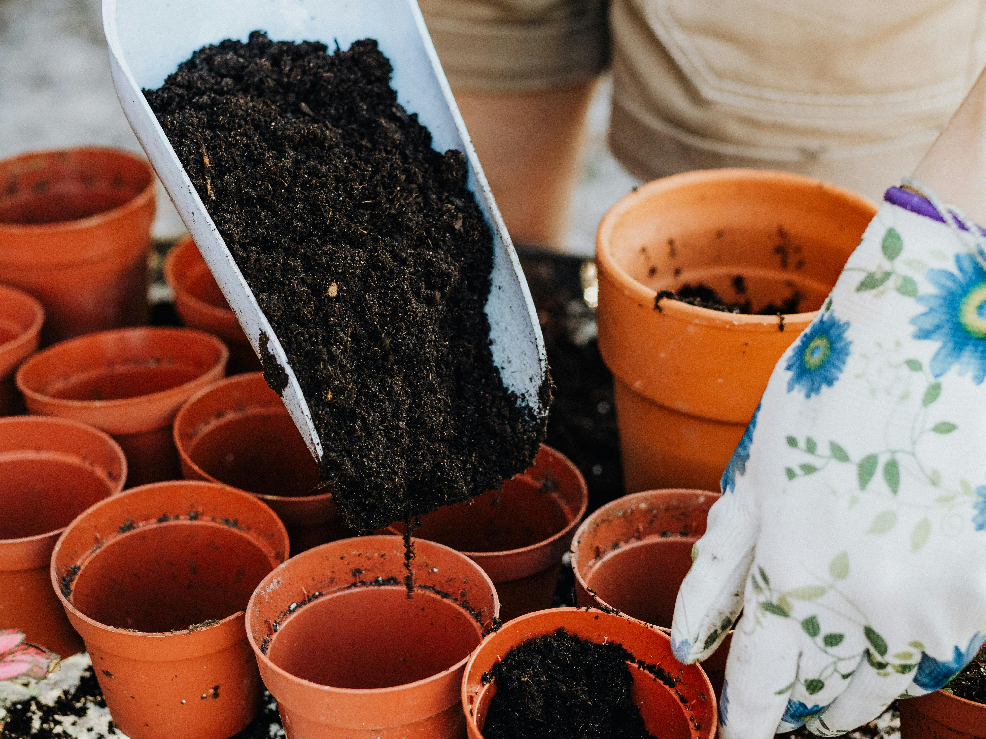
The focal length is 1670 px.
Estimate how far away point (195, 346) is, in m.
0.822
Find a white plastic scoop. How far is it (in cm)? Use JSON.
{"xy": [294, 0], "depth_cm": 69.6}
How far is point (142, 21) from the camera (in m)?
0.664
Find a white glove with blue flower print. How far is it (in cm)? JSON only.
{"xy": [864, 491], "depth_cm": 54.7}
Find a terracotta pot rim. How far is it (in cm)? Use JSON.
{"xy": [681, 307], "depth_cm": 66.5}
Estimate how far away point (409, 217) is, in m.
0.647
